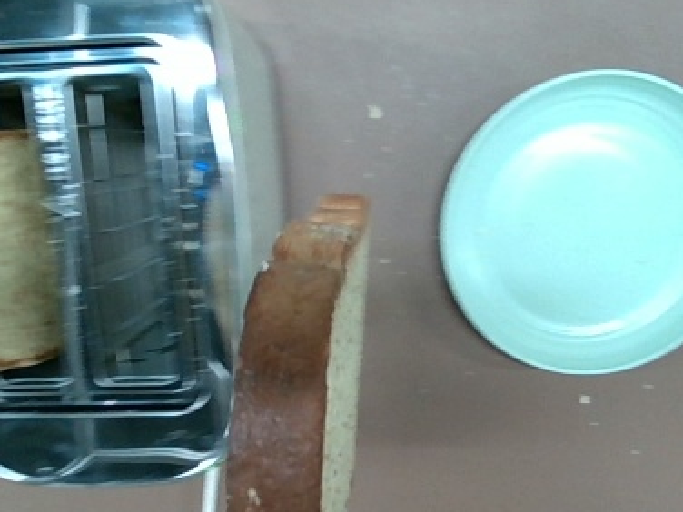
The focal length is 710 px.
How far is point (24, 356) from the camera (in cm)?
32.8
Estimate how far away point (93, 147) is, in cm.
32.1
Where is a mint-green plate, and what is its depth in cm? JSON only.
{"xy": [600, 206], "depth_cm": 47.4}
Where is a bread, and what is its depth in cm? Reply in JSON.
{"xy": [302, 342], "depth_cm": 13.9}
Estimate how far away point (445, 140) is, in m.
0.473
